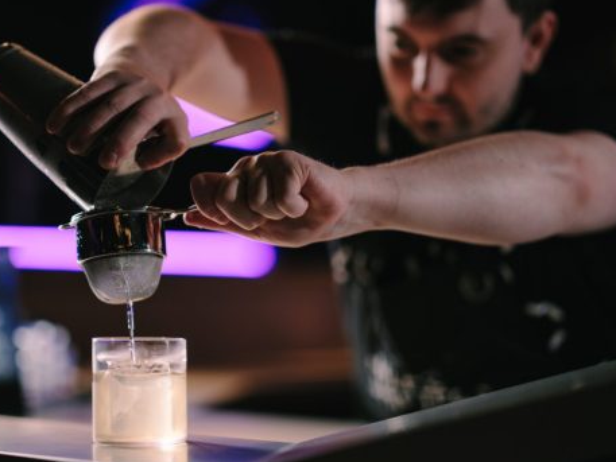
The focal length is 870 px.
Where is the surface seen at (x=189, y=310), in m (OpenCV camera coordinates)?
(-0.54, 0.36, 3.94)

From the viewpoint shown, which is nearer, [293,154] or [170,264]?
[293,154]

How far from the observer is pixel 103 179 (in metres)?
0.85

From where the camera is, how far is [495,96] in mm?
1466

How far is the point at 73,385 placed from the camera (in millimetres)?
3105

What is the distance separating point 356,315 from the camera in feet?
5.90

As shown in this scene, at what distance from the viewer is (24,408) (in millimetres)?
2192

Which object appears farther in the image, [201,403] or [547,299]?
[201,403]

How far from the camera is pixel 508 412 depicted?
583 millimetres

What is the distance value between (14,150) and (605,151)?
2.26m

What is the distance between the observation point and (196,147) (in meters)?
0.94

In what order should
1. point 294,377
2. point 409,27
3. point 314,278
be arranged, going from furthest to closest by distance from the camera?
point 314,278
point 294,377
point 409,27

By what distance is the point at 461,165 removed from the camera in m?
1.05

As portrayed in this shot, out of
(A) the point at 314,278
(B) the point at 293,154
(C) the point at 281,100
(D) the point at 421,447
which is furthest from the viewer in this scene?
(A) the point at 314,278

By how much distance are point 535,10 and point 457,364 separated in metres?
0.63

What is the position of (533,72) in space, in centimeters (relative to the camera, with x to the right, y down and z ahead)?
(43, -30, 166)

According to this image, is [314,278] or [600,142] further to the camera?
[314,278]

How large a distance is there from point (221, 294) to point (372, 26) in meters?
1.43

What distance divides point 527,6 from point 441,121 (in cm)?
24

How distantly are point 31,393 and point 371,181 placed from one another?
2194mm

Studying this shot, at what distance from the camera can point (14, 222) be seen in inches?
118

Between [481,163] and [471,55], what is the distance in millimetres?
371

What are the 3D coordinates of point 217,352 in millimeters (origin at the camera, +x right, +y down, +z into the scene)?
(-442, 593, 4216)
